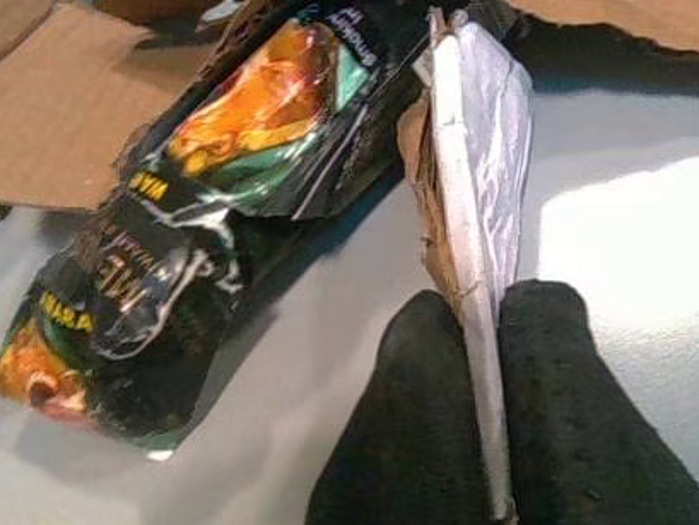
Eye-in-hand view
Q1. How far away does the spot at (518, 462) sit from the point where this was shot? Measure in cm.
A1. around 6.5 centimeters

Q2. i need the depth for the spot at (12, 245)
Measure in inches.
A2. around 7.7 inches

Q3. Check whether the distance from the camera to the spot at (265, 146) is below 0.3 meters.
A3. yep

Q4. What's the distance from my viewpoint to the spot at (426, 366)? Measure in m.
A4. around 0.076 meters

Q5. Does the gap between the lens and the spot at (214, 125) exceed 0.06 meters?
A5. yep

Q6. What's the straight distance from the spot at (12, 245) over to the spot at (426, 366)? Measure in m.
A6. around 0.157 meters

